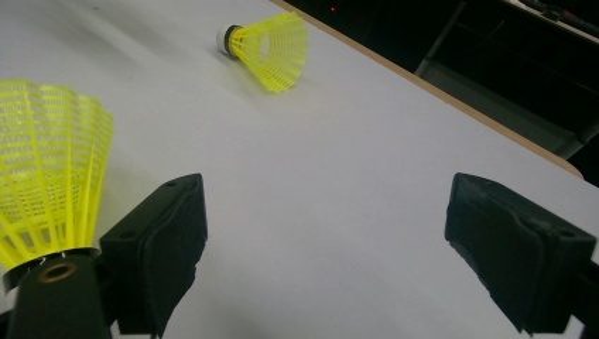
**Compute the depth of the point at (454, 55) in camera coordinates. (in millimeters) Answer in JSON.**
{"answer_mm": 1486}

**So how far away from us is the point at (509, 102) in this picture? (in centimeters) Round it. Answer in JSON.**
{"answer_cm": 149}

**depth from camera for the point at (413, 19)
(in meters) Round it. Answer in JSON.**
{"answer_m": 1.46}

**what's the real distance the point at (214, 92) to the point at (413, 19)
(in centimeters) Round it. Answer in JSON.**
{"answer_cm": 152}

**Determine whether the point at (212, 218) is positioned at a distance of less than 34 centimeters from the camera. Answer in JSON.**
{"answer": true}

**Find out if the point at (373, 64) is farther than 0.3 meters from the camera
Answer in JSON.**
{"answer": true}

